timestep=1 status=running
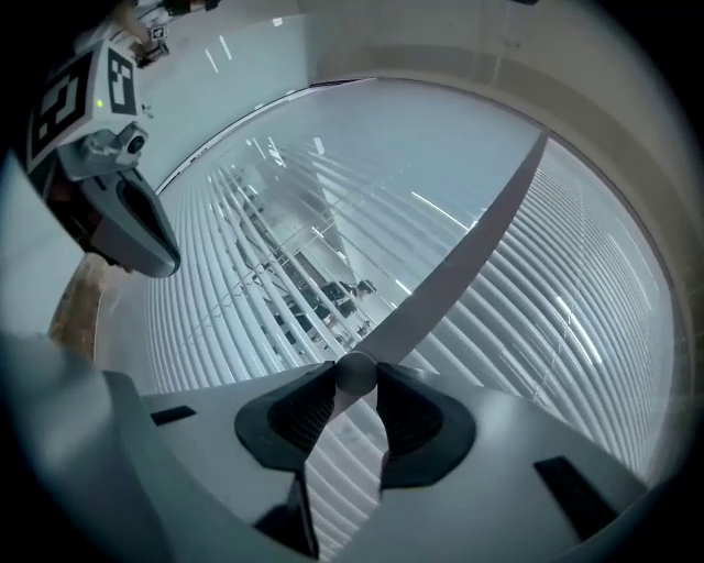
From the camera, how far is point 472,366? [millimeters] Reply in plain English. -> It's roughly 108 millimetres from the lens.
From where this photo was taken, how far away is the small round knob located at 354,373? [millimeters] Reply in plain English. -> Estimated at 105 millimetres.
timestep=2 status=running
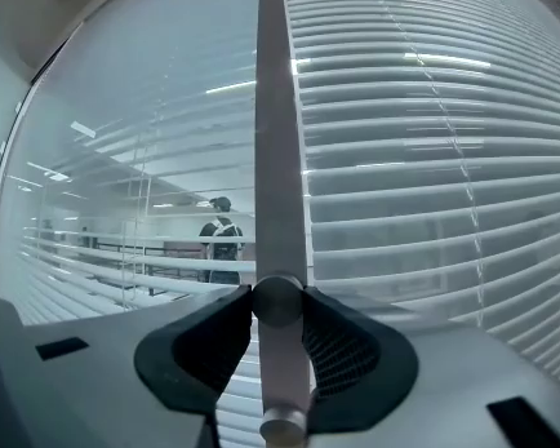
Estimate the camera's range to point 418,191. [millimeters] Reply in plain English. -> The depth is 128 millimetres.
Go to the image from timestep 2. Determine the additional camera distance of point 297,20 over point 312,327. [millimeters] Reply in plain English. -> 41 millimetres.
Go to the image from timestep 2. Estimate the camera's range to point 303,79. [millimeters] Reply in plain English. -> That's 147 millimetres.
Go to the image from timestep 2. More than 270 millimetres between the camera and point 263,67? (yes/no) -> no
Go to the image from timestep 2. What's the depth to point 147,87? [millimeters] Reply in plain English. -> Roughly 191 millimetres from the viewpoint.
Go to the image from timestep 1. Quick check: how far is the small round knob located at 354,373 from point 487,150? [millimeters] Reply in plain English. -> roughly 414 millimetres
